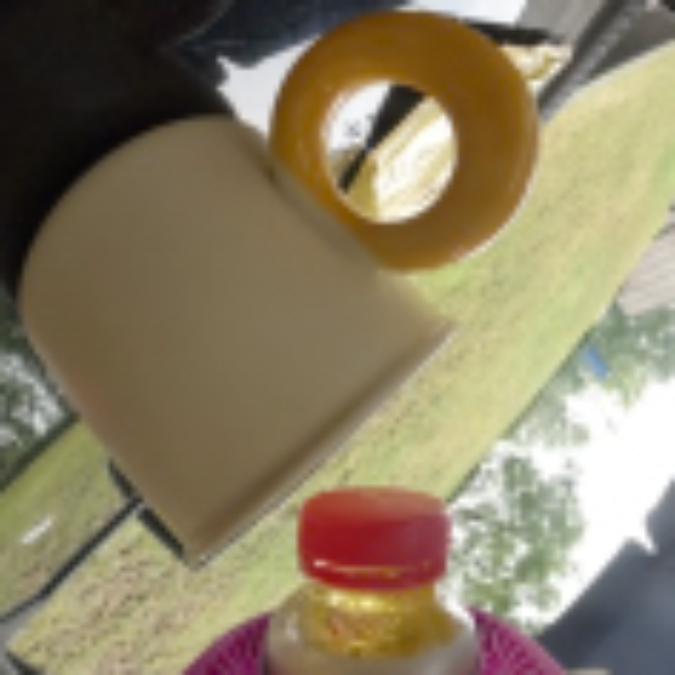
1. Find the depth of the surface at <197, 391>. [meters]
0.073 meters
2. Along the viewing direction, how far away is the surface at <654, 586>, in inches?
57.6 inches
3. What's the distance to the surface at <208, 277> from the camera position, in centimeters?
7.4 centimeters
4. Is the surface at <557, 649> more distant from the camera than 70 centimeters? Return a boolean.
true
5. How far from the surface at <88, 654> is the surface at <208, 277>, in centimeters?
372.2 centimeters
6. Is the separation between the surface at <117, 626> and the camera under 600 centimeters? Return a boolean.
true
